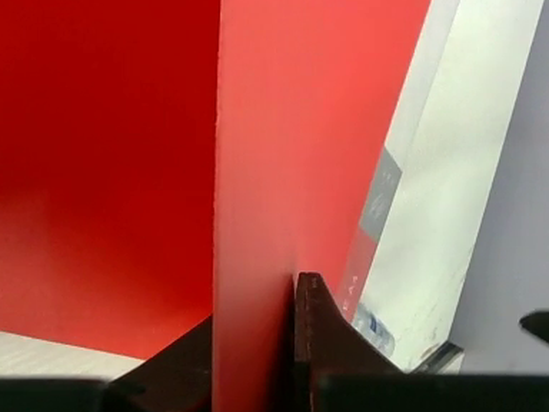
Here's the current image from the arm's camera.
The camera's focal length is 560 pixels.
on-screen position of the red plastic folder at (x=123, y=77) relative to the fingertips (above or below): Above.
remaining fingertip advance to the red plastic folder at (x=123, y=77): 6.4 cm.
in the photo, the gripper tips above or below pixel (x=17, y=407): Above.
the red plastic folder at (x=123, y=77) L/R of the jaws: Left.
